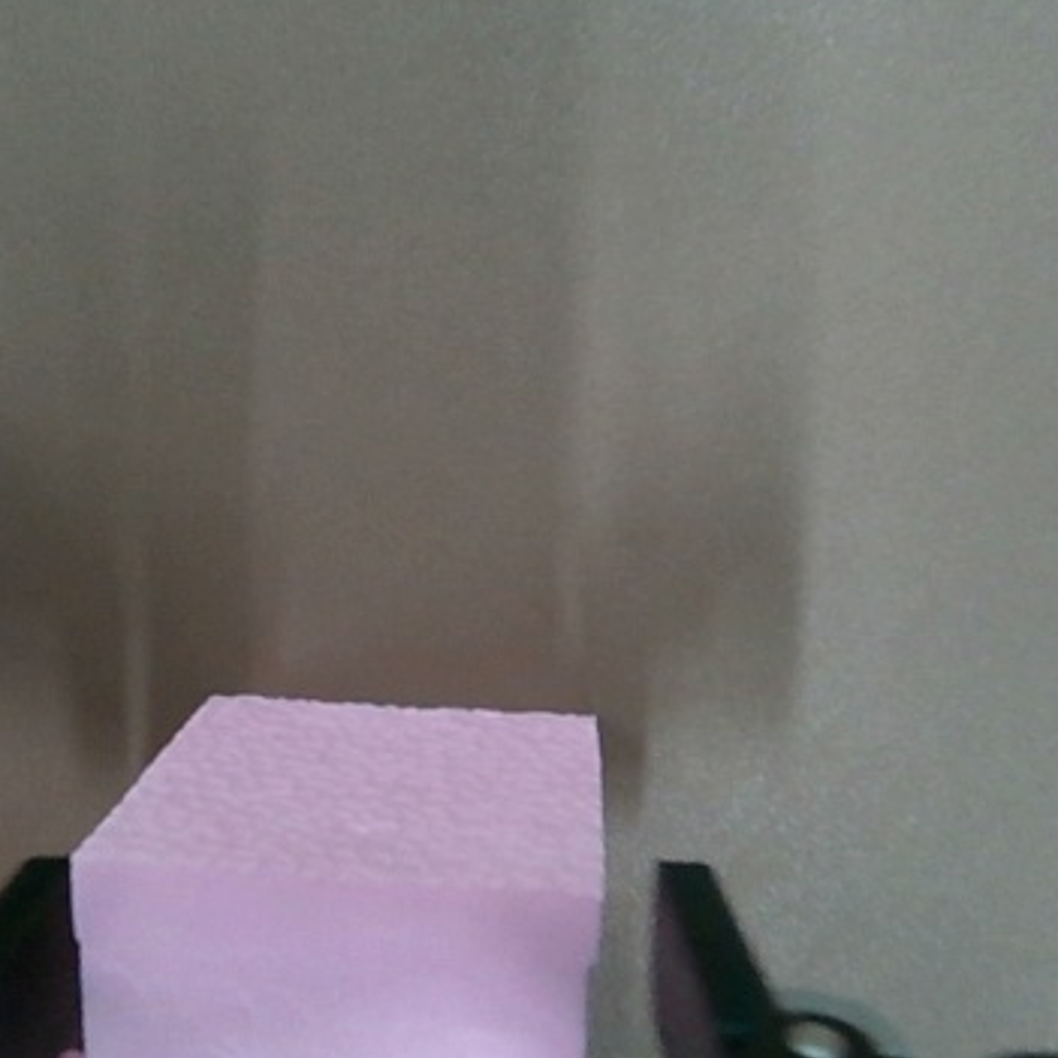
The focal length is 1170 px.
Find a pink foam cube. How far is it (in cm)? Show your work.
Location: (342, 899)
Edges: (82, 955), (592, 955)
Apparent size = 592 - 82 = 510 px
True size ≈ 5.6 cm
Depth = focal length · true size / apparent size = 1170 · 5.6 / 510 = 12.8 cm
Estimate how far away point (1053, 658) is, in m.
0.171
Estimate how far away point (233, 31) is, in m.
0.170
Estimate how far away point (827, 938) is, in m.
0.180
